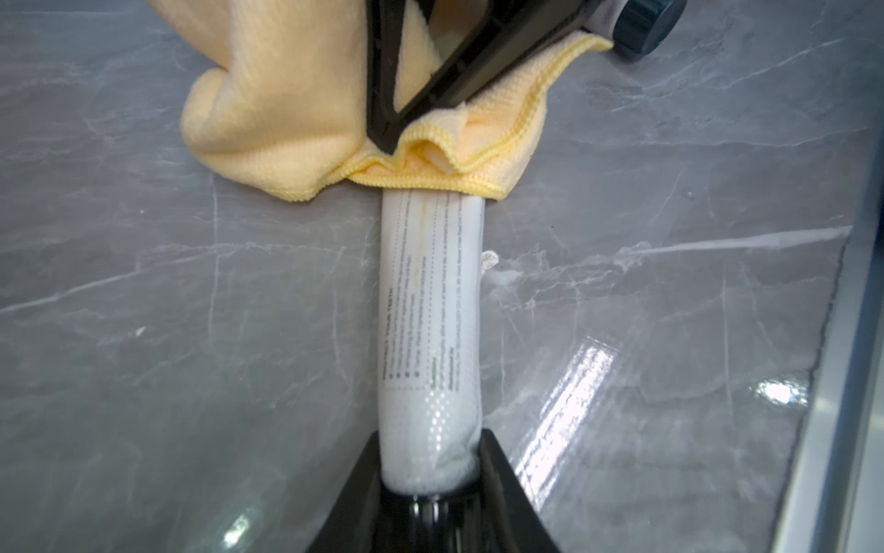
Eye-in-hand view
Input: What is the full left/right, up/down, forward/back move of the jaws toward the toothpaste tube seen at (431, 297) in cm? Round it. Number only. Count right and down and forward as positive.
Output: [0, -4, 2]
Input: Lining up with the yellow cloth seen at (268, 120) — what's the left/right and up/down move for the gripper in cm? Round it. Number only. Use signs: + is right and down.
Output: [-5, -8]
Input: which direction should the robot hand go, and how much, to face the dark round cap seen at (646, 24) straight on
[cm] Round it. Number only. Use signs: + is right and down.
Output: [11, -12]
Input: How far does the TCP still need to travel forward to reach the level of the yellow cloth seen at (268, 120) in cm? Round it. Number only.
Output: 4
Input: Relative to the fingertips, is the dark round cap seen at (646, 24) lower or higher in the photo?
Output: higher
